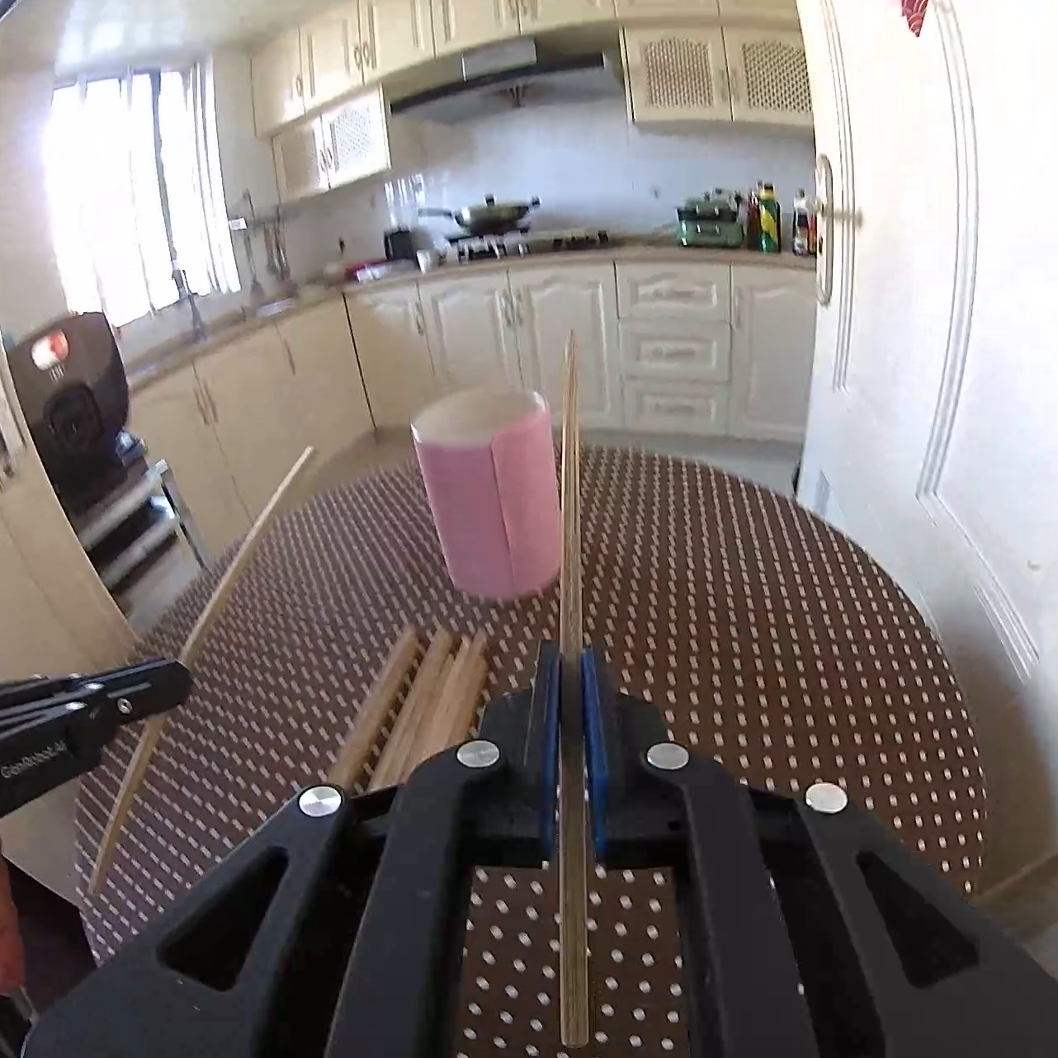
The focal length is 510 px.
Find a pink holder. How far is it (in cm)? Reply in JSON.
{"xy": [484, 445], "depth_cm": 25.2}
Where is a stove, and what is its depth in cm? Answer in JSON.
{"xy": [520, 243], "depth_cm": 175.5}
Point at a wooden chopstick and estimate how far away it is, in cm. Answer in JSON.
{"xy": [383, 694], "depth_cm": 24.6}
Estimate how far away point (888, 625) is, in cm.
24.7
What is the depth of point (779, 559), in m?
0.307
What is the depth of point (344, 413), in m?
2.055
